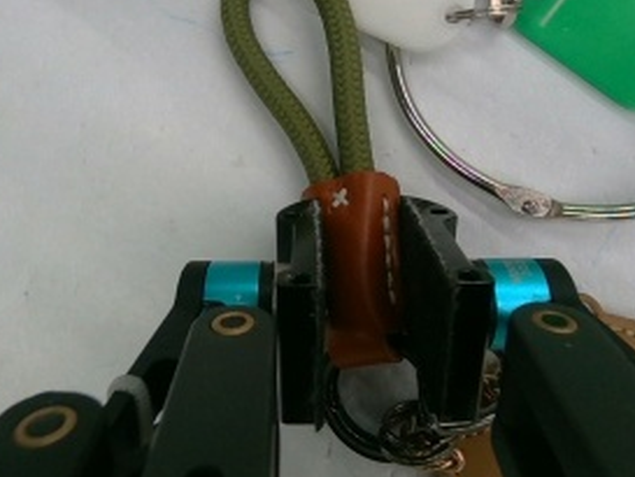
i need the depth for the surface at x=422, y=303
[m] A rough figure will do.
0.08 metres
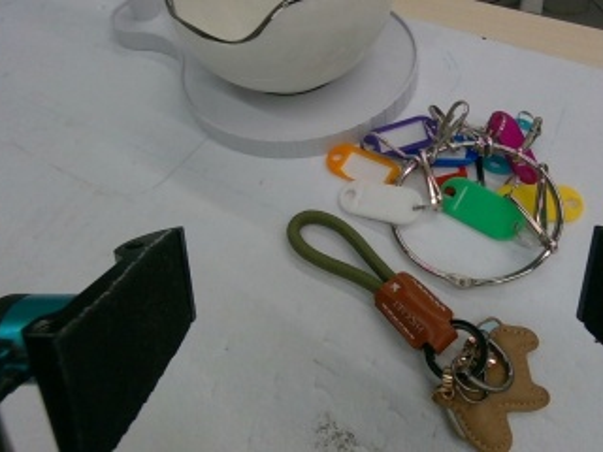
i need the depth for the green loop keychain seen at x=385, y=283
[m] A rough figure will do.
0.19 metres
